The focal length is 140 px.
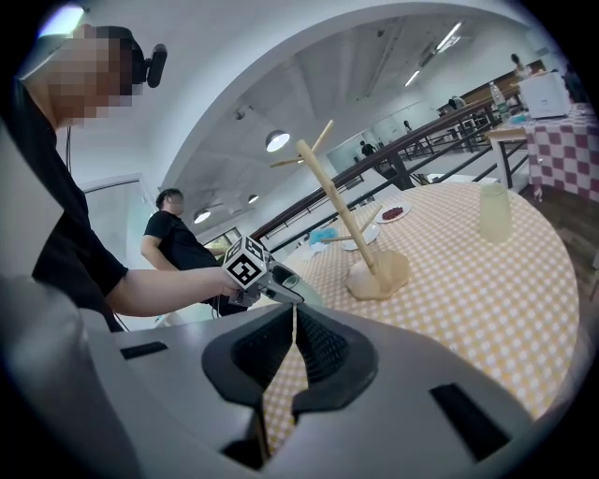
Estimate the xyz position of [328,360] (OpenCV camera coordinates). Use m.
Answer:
(0.018, 0.073, 0.065)

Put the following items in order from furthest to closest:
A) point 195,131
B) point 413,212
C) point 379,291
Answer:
point 195,131 → point 413,212 → point 379,291

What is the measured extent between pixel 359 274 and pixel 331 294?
3.58 inches

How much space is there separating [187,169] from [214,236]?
273.3 centimetres

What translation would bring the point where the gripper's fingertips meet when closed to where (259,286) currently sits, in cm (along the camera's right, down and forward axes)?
(-7.2, 5.6, 17.9)

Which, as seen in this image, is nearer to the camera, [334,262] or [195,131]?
[334,262]

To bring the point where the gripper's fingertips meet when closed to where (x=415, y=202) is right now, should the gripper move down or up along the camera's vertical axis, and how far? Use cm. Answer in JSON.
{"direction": "up", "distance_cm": 18.3}

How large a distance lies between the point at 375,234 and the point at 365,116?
21.334ft

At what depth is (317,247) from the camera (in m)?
0.650

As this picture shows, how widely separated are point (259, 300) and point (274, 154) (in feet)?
18.641

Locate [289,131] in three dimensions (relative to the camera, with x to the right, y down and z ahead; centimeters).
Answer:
(-25.5, -371.7, 436.6)

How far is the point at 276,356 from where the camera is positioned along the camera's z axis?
8.3 cm

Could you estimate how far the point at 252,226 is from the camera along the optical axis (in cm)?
703.6

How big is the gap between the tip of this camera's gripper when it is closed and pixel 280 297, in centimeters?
20.8

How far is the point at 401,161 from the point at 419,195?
556mm

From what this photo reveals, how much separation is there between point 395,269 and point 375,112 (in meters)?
6.855

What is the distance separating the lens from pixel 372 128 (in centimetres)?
449.9

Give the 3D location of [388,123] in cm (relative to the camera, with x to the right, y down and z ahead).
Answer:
(372.9, -456.5, 420.2)

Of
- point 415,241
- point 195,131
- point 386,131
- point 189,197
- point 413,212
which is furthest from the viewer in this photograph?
point 386,131

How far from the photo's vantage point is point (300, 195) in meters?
6.331

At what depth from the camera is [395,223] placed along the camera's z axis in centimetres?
44.0

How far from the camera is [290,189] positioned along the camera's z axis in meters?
6.294

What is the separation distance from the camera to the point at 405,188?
0.878 meters

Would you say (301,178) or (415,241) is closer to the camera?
(415,241)

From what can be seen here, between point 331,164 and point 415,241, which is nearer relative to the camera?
point 415,241

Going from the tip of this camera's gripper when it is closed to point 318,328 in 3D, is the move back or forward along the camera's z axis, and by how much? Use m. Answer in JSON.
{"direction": "back", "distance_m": 0.029}

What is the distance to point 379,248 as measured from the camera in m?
0.391
